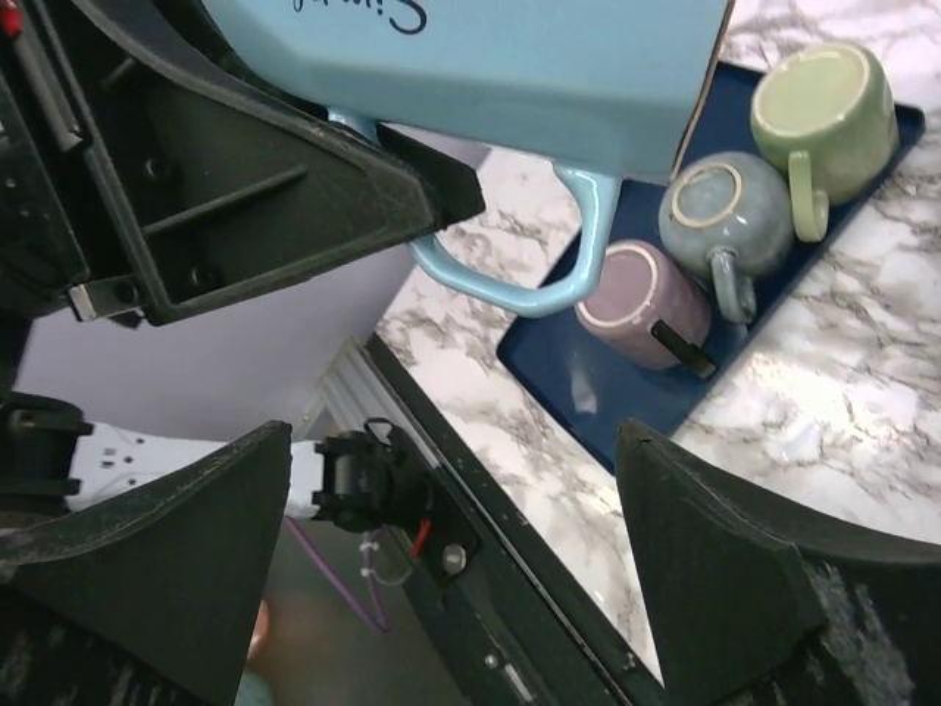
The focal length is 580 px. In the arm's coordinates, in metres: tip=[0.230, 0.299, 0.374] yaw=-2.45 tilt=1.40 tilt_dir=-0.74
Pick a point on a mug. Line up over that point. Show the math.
Mug: at (485, 61)
Where the gripper would land: (800, 564)
Error right in the picture ≈ 0.055 m (as if seen from straight overhead; perspective puts the point's pixel left of the landing spot)
Error up in the picture ≈ 0.043 m
Picture right, in the arm's axes = (cos(yaw), sin(yaw)) = (cos(-2.45), sin(-2.45)) = (-0.770, -0.638)
Picture up, in the arm's axes = (-sin(yaw), cos(yaw)) = (0.638, -0.770)
Move = error right × picture right + error up × picture up = 0.055 × (-0.770, -0.638) + 0.043 × (0.638, -0.770) = (-0.015, -0.068) m
Goal = tip + move = (0.230, 0.299) + (-0.015, -0.068) = (0.215, 0.231) m
Distance to move = √((-0.015)² + (-0.068)²) = 0.070 m
Lined up already (within 0.02 m)? 0.070 ≥ 0.02, so no
